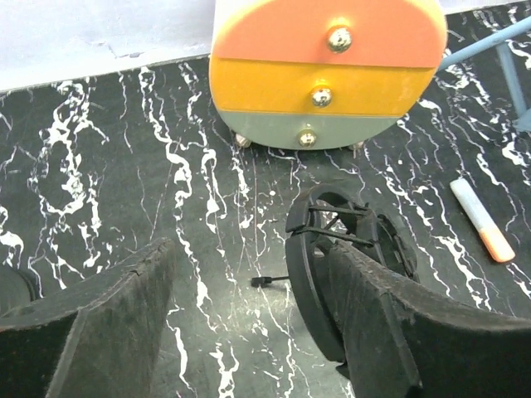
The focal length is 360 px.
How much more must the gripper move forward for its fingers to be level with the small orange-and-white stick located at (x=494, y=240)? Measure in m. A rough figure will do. About 0.17 metres.
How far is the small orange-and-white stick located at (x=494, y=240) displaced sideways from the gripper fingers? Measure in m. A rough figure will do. Right 0.30 metres.
